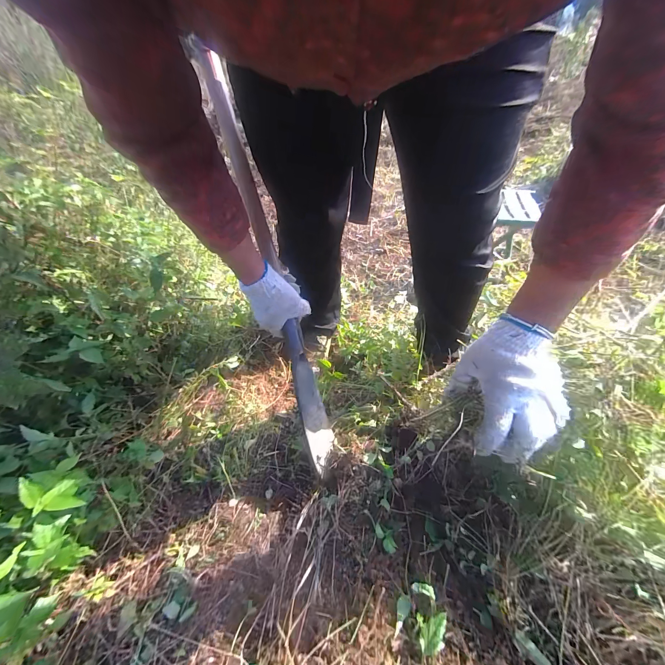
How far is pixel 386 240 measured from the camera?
4.215ft

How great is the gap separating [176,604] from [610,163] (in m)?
0.653

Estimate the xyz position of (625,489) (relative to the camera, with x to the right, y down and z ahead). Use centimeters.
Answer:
(30.5, 16.4, 30.1)

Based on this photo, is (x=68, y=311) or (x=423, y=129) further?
(x=68, y=311)

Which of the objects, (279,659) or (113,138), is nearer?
(113,138)

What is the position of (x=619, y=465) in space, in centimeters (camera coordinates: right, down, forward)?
(30.9, 14.4, 31.0)

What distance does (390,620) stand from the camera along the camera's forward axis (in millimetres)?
330

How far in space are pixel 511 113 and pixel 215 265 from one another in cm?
67.0

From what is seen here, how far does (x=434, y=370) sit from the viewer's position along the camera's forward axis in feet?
1.954

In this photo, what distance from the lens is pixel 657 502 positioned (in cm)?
29.0

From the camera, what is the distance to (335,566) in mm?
385

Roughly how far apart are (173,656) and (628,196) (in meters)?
0.640

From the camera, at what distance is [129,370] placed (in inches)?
24.75

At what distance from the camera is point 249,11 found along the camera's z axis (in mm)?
163

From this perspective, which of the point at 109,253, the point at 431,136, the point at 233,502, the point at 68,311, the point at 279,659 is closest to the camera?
the point at 279,659

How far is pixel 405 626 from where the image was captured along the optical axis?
0.320 metres

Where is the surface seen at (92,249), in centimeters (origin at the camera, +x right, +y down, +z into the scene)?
(-49.6, -17.1, 59.7)

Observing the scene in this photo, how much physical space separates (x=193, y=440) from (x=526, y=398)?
1.859 ft

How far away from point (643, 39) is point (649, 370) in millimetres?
370

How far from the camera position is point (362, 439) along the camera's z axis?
49.0cm

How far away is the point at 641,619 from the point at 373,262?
1.114 m

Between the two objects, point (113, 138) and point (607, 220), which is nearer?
point (607, 220)

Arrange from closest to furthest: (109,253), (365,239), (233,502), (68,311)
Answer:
(233,502)
(68,311)
(109,253)
(365,239)
